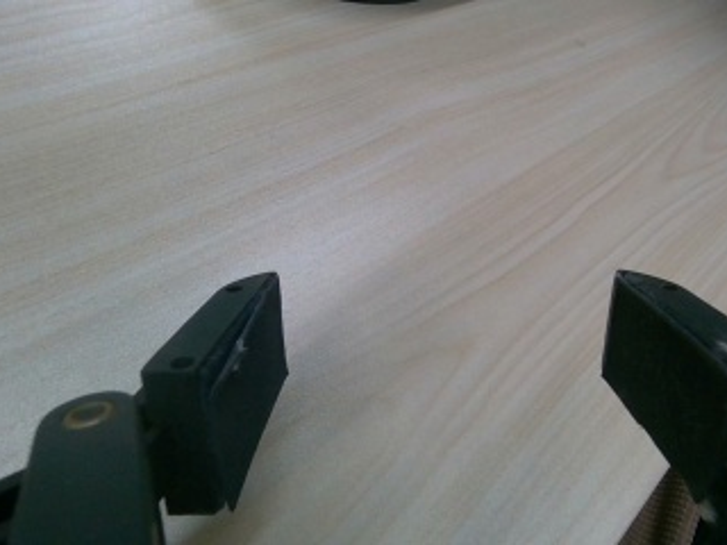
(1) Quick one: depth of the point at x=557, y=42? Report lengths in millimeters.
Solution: 236
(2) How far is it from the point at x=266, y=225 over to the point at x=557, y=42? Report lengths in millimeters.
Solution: 181
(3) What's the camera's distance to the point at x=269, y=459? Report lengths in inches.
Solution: 4.9
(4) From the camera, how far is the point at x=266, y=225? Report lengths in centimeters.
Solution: 15.1
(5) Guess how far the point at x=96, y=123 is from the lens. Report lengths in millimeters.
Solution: 150
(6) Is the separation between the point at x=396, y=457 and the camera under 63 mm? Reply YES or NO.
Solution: NO
